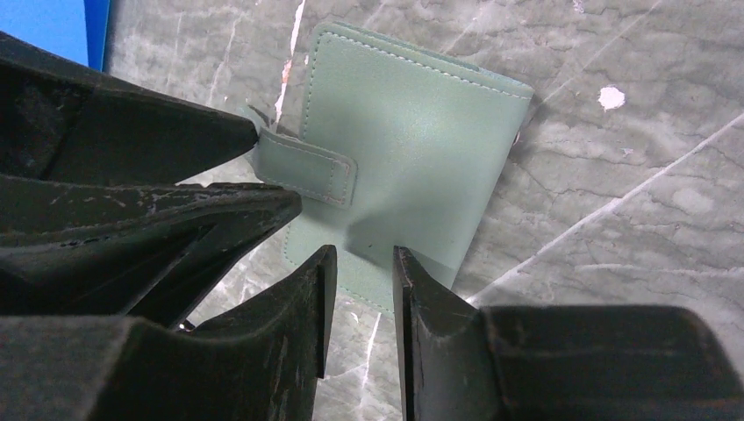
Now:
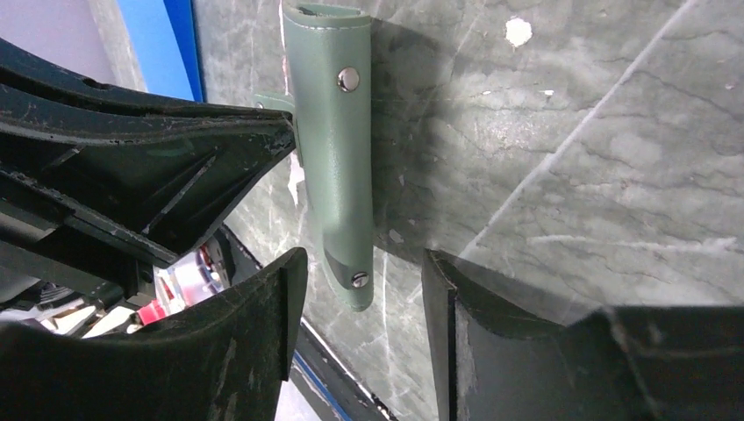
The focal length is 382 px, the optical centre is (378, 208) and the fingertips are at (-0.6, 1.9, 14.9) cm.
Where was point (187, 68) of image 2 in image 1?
[89, 42]
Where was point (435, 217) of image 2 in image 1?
[473, 246]
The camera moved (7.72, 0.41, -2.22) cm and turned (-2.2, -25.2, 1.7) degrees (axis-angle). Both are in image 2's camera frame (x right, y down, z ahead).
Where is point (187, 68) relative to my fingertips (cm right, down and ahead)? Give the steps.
Same point in image 1: (89, 42)
Lens distortion: small
Corrected for the turn = (89, 42) rotated by (2.2, 25.2, -1.7) degrees = (291, 62)
Parallax in x = 291 - 187 = 104 px
Pixels from centre = 291 - 378 = -87 px
Depth = (focal length * move right - pixels from centre * move ahead) / parallax = (382 * 7.72 - (-87) * (-2.22)) / 104 = (2949.04 - 193.14) / 104 = 2755.9 / 104 = 26.5 cm
Right of the camera ~ -13.4 cm
Down from the camera ~ -9.8 cm
Offset = (right, down, depth) - fingertips = (-13.4, -9.8, 26.5) - (-0.6, 1.9, 14.9) = (-12.8, -11.7, 11.6) cm
Between the fingers? no
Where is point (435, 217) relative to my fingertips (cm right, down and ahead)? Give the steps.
Same point in image 1: (473, 246)
Lens distortion: small
Corrected for the turn = (473, 246) rotated by (2.2, 25.2, -1.7) degrees = (690, 232)
Parallax in x = 690 - 435 = 255 px
Pixels from centre = 690 - 378 = 312 px
Depth = (focal length * move right - pixels from centre * move ahead) / parallax = (382 * 7.72 - 312 * (-2.22)) / 255 = (2949.04 - (-692.64)) / 255 = 3641.68 / 255 = 14.3 cm
Right of the camera = (x - centre x) * depth / focal length = (435 - 378) * 14.3 / 382 = 2.1 cm
Down from the camera = (y - centre y) * depth / focal length = (217 - 208) * 14.3 / 382 = 0.3 cm
Offset = (right, down, depth) - fingertips = (2.1, 0.3, 14.3) - (-0.6, 1.9, 14.9) = (2.7, -1.6, -0.6) cm
Between the fingers? maybe
